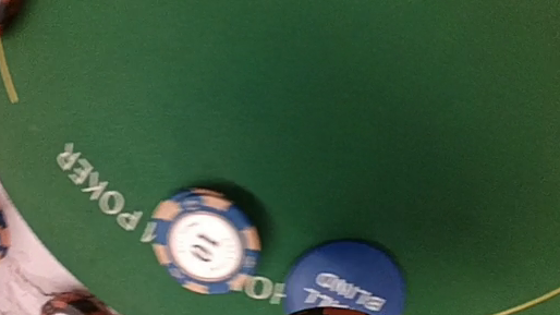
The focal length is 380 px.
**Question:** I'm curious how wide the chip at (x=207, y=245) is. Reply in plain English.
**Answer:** Best guess: 0.042 meters.

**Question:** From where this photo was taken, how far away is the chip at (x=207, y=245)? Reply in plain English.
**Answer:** Somewhere near 0.132 meters.

